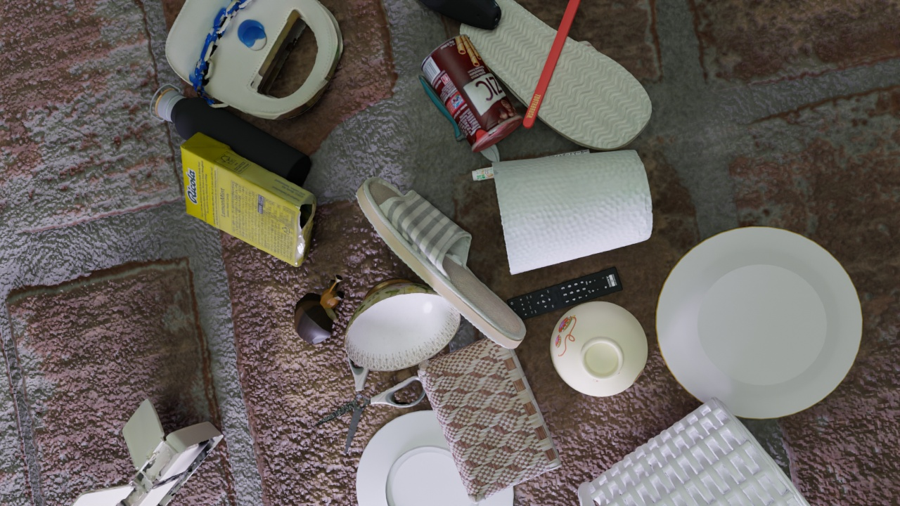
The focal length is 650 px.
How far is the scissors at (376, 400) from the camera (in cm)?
84.7
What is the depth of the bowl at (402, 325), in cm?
79.6
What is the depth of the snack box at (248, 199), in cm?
82.2
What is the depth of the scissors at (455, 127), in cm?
81.6
